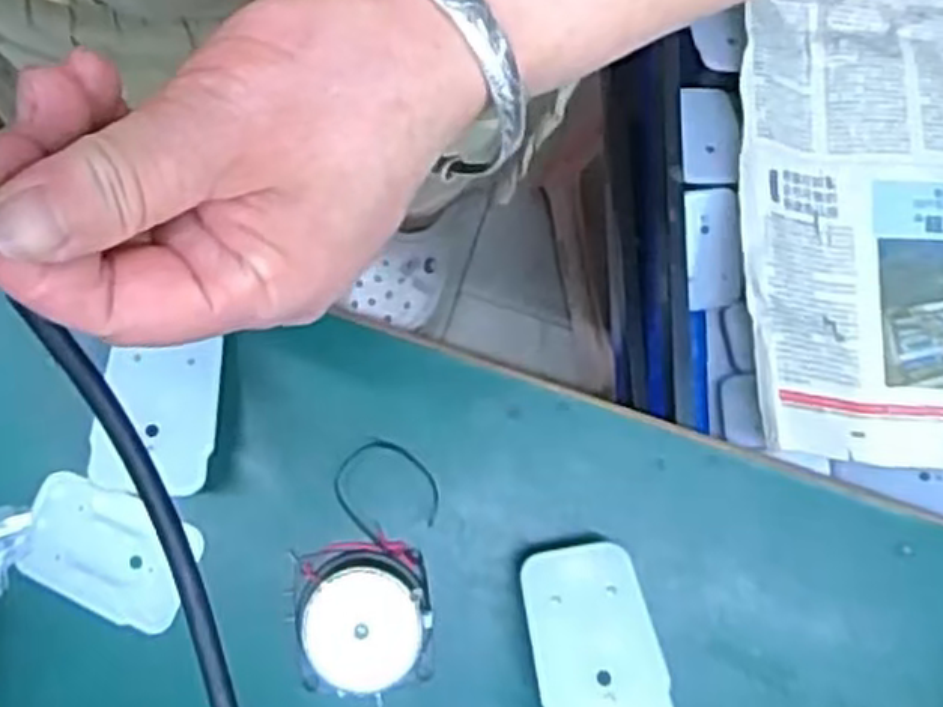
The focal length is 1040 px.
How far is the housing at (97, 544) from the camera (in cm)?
41.5
